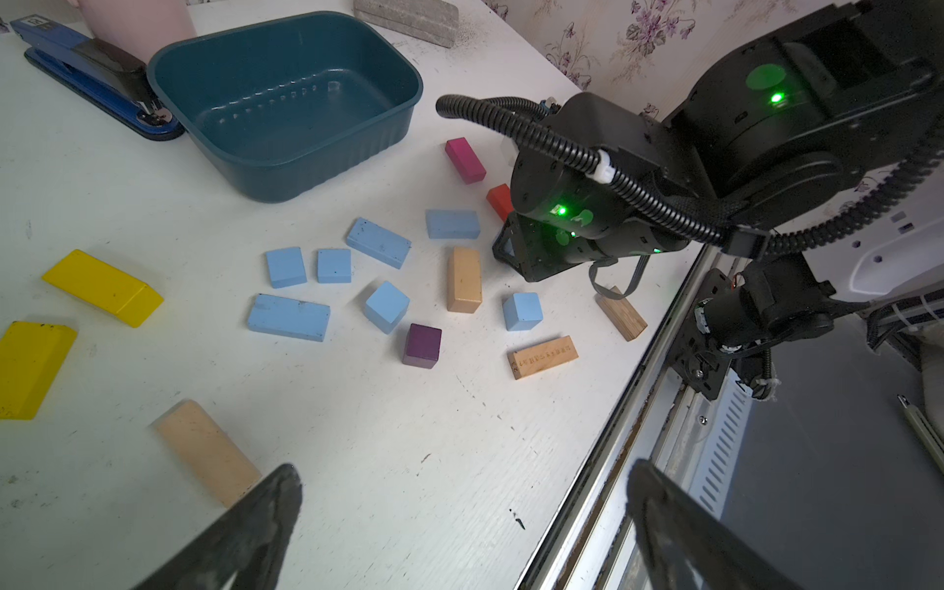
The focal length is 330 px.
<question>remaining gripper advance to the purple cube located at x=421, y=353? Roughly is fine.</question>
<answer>0.18 m from the fingertips.</answer>
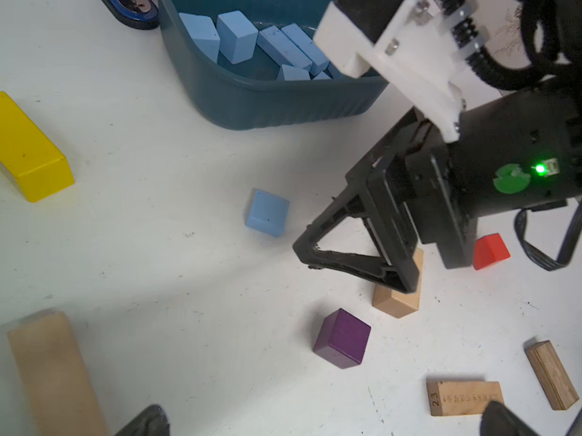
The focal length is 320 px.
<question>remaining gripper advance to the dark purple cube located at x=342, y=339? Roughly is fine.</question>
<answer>0.11 m from the fingertips.</answer>
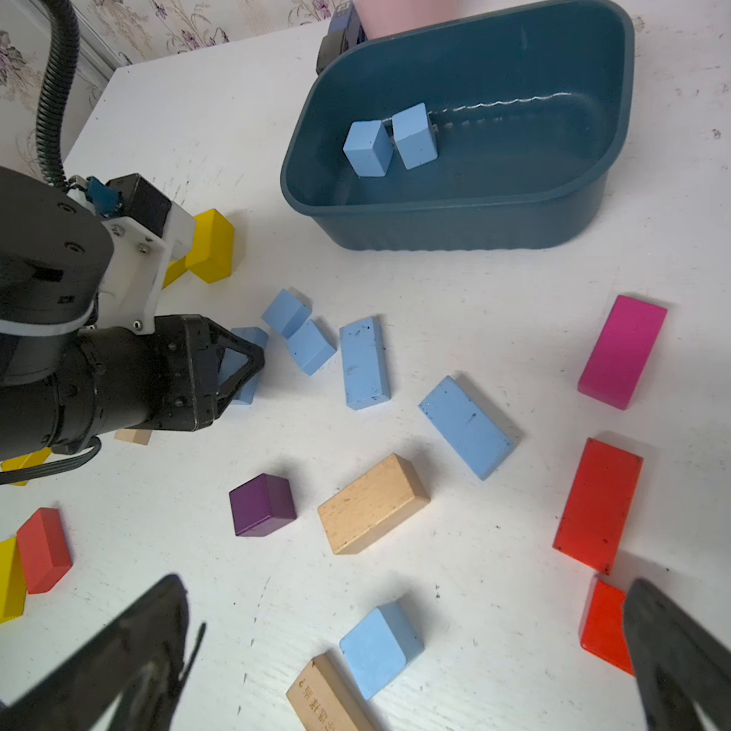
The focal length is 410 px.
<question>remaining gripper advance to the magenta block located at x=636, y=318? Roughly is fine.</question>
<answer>0.17 m from the fingertips.</answer>
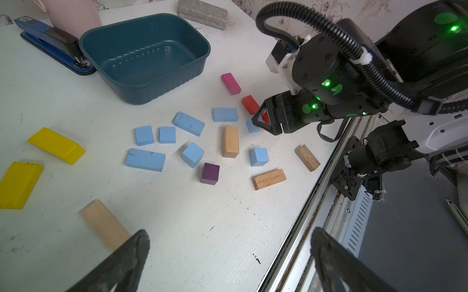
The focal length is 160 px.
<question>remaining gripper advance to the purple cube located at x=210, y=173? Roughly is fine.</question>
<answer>0.19 m from the fingertips.</answer>
